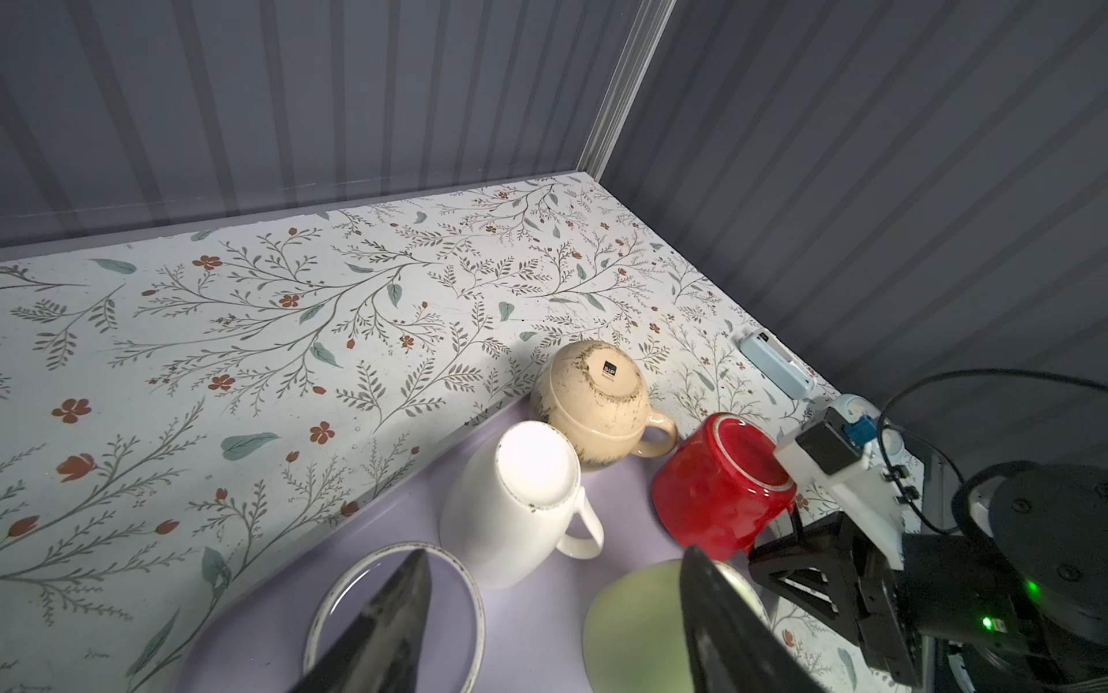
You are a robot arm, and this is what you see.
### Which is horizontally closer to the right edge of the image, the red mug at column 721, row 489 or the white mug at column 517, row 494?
the red mug

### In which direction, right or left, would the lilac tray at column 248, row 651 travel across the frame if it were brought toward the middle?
right

